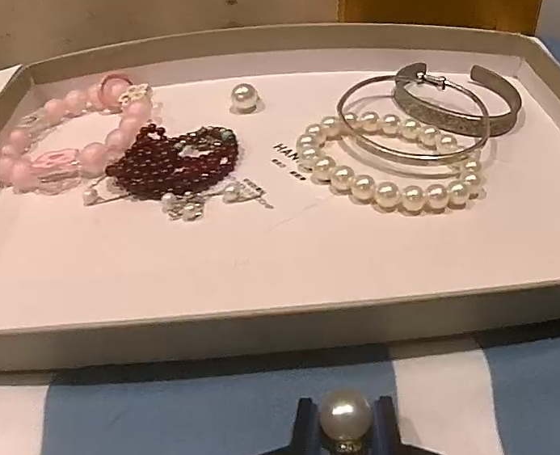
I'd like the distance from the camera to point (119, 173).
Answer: From the viewpoint of this photo, point (119, 173) is 202 mm away.
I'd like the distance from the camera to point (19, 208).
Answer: From the viewpoint of this photo, point (19, 208) is 202 mm away.
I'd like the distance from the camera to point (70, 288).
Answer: From the viewpoint of this photo, point (70, 288) is 165 mm away.
